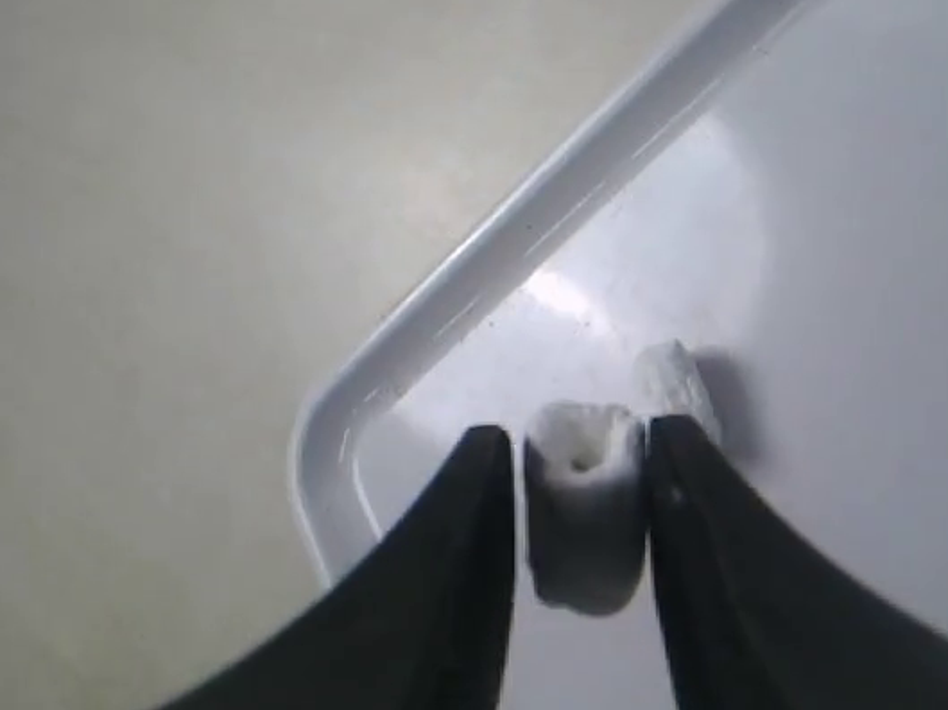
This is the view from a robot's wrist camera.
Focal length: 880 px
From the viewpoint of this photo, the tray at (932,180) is 19 cm away.
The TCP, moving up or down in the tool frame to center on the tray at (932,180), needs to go 2 cm up.
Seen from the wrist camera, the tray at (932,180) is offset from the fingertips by 8 cm right.
